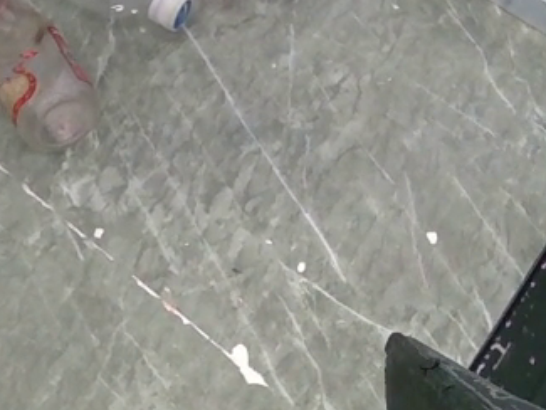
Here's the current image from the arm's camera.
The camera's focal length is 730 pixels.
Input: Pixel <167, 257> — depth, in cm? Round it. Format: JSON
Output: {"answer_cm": 49}
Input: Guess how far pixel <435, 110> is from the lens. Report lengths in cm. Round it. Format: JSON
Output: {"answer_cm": 61}
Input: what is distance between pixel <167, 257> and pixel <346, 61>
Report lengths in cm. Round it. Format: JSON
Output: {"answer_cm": 23}
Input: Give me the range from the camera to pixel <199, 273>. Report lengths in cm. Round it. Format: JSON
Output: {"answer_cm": 49}
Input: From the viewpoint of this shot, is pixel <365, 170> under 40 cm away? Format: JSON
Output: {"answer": false}
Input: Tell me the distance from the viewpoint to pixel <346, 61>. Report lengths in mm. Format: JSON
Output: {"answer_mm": 610}
